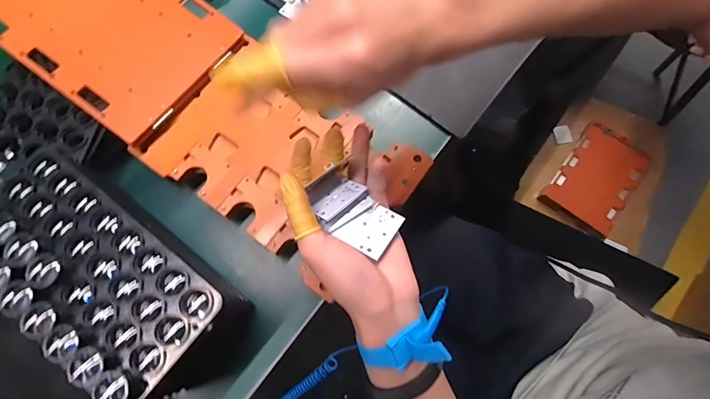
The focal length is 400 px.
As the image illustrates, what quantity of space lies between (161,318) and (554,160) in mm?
992

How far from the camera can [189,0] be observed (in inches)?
16.37

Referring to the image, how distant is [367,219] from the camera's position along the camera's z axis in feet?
1.020

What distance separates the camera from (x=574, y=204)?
0.961 m

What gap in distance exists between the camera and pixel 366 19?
22.9 cm

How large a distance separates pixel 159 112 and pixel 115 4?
0.124 m

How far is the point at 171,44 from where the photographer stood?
404 mm

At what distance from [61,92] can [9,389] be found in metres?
0.260

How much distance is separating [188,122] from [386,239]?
237 mm

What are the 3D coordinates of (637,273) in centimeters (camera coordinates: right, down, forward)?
(61.1, 16.1, 87.1)

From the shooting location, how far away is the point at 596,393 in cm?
41.6

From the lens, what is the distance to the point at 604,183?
0.962 m

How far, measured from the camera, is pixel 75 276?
0.966ft

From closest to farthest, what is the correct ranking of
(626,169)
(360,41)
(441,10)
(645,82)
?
1. (360,41)
2. (441,10)
3. (626,169)
4. (645,82)

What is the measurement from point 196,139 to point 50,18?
0.180 meters

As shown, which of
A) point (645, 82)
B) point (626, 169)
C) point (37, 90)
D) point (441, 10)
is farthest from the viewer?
point (645, 82)

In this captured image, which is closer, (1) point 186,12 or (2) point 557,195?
(1) point 186,12

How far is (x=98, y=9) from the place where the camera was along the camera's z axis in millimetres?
399

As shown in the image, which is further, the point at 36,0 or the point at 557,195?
the point at 557,195

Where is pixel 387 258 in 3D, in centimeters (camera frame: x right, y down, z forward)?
(2.4, 4.4, 30.0)

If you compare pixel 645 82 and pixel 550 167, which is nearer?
pixel 550 167

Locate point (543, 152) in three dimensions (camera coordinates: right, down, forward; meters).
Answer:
(0.485, -0.121, 1.040)

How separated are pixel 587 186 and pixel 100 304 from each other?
3.298 feet
